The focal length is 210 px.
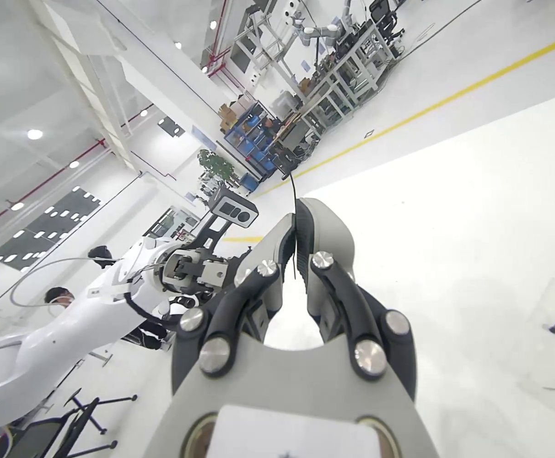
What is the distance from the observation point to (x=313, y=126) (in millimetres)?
3887

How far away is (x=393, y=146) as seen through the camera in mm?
1832

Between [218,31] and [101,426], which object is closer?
[101,426]

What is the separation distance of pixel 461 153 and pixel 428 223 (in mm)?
168

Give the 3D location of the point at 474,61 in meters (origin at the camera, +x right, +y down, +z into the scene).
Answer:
(1.813, -1.543, 1.594)

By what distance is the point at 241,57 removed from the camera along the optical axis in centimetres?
557.0

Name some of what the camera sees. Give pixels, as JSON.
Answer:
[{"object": "thin black zip tie", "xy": [292, 180]}]

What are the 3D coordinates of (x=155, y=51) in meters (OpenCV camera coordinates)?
(-2.339, -3.440, 3.857)

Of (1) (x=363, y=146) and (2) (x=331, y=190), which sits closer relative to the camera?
(2) (x=331, y=190)

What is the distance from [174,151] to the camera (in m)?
6.347

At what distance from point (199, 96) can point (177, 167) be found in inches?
109.30

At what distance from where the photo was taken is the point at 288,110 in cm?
391.3

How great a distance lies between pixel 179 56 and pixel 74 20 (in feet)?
4.885

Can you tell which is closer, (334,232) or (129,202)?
(334,232)

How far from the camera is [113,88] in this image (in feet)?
15.932

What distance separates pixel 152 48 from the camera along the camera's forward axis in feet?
12.564

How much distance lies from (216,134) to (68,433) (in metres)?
4.756

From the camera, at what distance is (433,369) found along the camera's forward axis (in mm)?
230
